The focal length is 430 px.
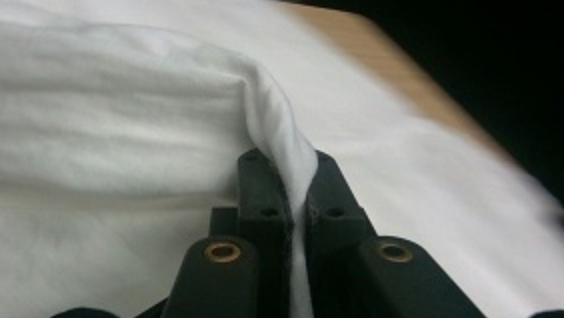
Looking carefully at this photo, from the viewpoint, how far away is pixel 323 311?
83 mm

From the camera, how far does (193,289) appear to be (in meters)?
0.06

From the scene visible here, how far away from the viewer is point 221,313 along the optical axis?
5.9 centimetres

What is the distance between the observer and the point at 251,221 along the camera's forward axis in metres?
0.08

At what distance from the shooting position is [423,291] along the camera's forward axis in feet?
0.22

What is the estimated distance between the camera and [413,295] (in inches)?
2.55

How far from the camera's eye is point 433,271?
7.1 cm

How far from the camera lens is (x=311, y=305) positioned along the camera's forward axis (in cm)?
8.3
